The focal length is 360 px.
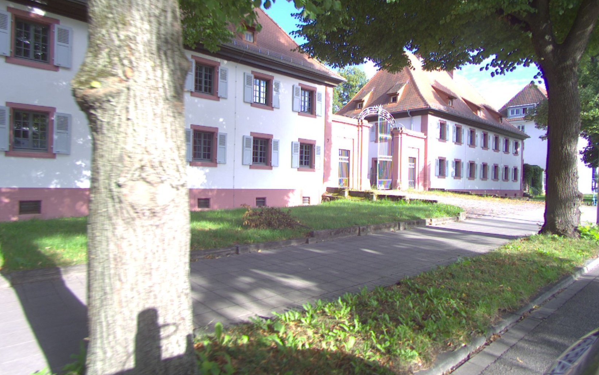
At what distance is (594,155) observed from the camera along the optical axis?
37946mm

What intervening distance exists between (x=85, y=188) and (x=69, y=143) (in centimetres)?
162

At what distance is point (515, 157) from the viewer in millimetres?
43145

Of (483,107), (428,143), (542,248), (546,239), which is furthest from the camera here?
(483,107)

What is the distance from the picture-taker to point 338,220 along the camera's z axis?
384 inches

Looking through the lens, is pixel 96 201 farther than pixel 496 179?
No

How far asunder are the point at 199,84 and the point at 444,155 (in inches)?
1254

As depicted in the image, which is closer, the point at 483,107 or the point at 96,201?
the point at 96,201

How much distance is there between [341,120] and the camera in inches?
890

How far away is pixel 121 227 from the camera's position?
8202mm

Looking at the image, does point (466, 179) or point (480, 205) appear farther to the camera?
point (466, 179)

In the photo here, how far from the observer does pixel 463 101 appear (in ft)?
123

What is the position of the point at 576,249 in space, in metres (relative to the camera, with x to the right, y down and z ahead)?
(5.34, 1.14, 7.41)

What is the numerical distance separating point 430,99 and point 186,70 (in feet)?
101

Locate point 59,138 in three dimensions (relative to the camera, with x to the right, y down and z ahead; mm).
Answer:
(-8256, -1623, 12010)

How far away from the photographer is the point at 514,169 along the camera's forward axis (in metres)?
43.2

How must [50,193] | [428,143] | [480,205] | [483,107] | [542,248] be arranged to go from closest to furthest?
[542,248]
[50,193]
[480,205]
[428,143]
[483,107]

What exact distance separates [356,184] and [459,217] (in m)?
11.3

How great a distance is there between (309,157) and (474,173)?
2211 centimetres

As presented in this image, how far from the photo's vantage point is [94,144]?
1279cm

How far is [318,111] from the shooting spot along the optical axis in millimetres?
20808

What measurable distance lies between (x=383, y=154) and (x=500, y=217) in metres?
19.1

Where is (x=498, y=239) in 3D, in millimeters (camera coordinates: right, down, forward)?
(4657, 1163, 8916)
